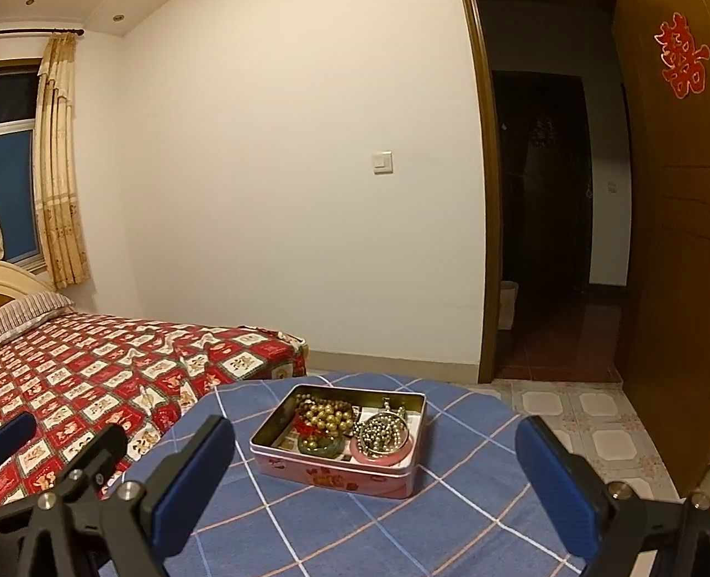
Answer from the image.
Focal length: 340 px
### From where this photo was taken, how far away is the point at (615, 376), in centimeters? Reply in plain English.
The distance from the camera to the point at (615, 376) is 138.0 cm.

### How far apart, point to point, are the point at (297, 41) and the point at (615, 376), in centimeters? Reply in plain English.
A straight line from the point at (297, 41) to the point at (615, 376) would be 241.2 cm long.

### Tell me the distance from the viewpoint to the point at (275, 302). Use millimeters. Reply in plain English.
The z-distance from the camera to the point at (275, 302) is 1803 mm.

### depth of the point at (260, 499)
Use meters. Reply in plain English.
The distance between the lens and the point at (260, 499) is 0.325 m.

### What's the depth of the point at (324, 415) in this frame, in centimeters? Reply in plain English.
The camera is separated from the point at (324, 415) by 42.2 cm.

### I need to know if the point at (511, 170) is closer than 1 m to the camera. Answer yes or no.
No.

